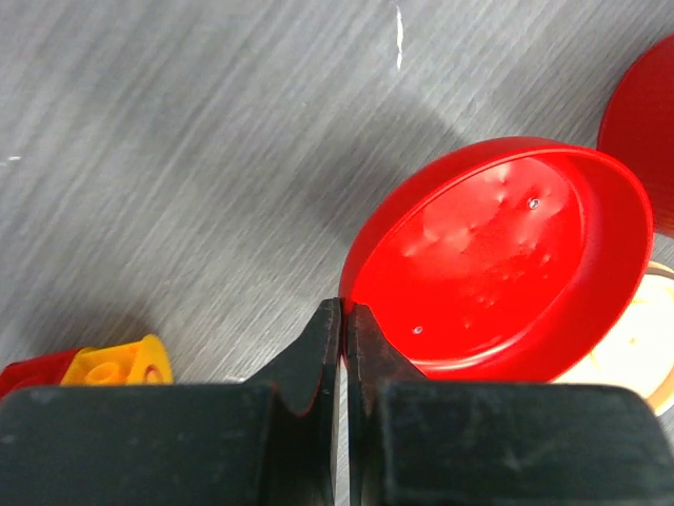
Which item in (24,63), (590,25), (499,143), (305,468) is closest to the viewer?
(305,468)

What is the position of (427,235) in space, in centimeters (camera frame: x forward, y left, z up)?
(15.4, -3.1, 0.6)

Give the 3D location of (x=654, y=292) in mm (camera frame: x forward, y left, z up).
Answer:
(247, -178, -22)

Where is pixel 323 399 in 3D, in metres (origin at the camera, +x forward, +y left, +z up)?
(0.075, 0.002, -0.024)

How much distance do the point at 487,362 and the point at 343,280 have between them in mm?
83

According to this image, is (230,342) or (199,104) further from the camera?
(230,342)

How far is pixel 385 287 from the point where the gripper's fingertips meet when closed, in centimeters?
1.9

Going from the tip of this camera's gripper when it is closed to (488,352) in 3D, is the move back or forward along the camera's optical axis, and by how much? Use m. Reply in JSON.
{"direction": "forward", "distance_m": 0.038}

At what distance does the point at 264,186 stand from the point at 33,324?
0.432 feet

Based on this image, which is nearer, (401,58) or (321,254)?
(401,58)

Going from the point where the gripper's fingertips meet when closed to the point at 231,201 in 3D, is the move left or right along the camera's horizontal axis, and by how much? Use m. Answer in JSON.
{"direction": "left", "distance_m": 0.051}

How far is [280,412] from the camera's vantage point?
1.62 inches

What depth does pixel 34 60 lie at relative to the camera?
190 mm

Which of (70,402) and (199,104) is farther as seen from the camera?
(199,104)

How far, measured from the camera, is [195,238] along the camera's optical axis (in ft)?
0.721

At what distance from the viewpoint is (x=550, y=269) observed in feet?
0.567

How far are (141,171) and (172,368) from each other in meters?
0.102

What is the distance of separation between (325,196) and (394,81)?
62 mm

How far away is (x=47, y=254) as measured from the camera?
0.214m

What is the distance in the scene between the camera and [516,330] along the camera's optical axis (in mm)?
185

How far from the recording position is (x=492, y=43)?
0.684ft

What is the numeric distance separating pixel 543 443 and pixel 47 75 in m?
0.227

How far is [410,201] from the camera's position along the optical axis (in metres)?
0.128

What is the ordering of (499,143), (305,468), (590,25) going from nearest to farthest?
(305,468) → (499,143) → (590,25)

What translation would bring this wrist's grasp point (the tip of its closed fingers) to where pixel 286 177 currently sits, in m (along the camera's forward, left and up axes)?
(0.067, 0.025, 0.054)

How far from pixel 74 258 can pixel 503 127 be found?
215 millimetres

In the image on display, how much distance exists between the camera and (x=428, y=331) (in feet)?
0.579
